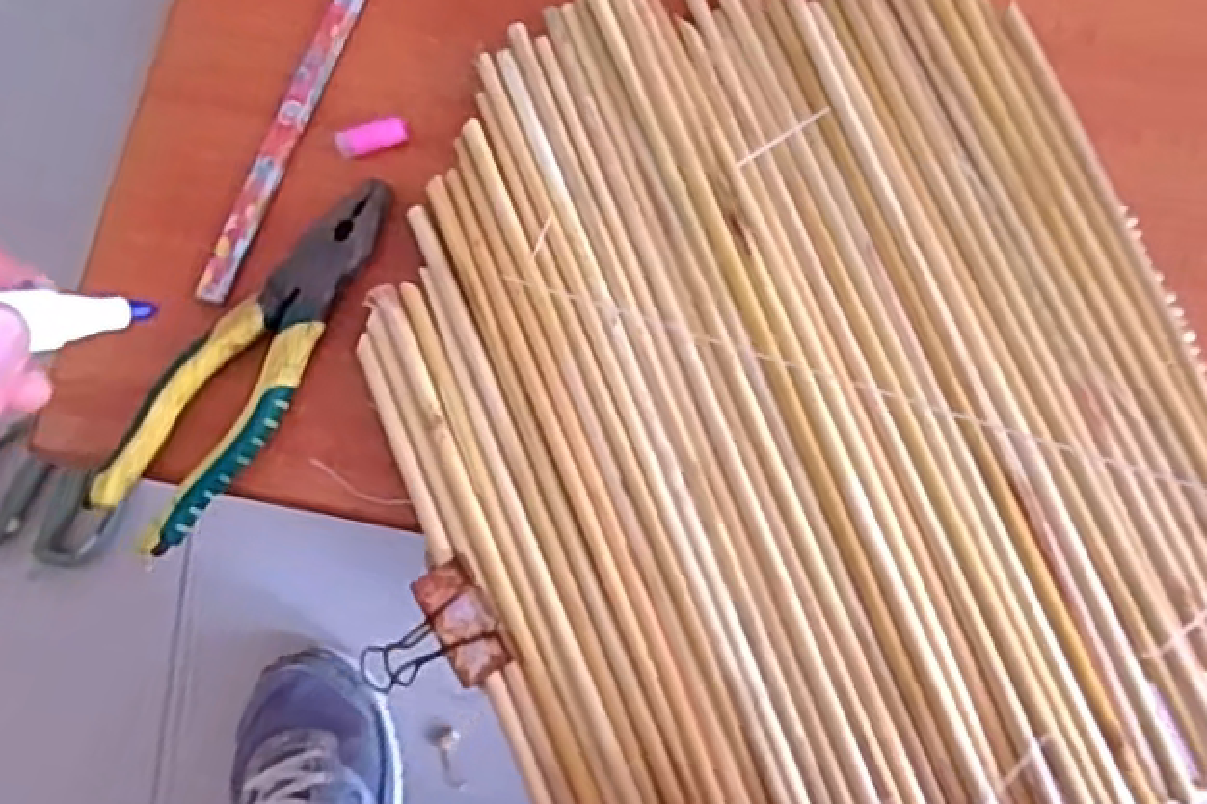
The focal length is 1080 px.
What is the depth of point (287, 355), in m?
0.482
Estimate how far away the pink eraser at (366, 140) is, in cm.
51.4
